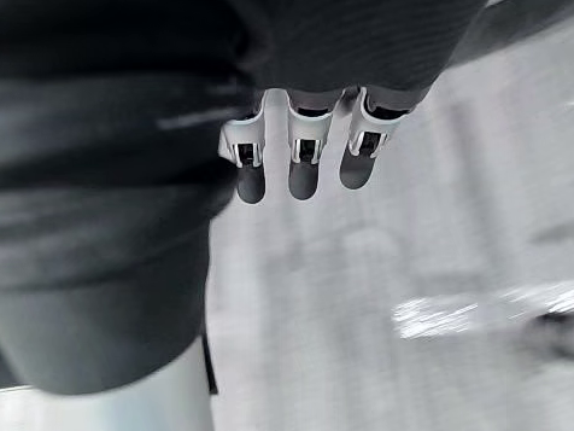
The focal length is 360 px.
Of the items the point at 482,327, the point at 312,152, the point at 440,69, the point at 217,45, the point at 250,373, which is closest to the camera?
the point at 217,45

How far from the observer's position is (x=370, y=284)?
2.032 ft

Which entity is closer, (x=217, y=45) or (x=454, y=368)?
(x=217, y=45)

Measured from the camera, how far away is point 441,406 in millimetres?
532

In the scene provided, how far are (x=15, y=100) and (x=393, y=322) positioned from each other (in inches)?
24.06

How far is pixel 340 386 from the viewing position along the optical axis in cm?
61.1

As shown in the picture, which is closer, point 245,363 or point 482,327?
point 482,327

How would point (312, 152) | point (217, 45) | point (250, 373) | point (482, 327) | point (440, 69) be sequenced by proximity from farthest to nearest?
point (250, 373), point (482, 327), point (312, 152), point (440, 69), point (217, 45)

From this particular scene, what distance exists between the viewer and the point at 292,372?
2.162 feet

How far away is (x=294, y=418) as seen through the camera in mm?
641

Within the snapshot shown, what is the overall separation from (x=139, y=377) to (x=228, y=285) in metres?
0.723

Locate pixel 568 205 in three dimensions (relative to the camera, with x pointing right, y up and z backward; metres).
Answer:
(0.386, 0.013, -0.503)

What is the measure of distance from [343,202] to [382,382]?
307mm

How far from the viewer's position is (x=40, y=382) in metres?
0.062

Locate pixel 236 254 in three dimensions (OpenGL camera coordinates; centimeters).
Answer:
(-10.7, -8.3, -77.7)

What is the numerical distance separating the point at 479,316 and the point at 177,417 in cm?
55.8

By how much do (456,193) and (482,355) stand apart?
0.240 meters

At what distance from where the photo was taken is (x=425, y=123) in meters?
0.627

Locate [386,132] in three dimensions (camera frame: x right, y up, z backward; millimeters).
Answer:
(37, 31, -135)

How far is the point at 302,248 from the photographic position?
0.699 m

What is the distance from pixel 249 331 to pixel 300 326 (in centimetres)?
11.8

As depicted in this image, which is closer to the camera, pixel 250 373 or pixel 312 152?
pixel 312 152

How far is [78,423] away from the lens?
0.065m
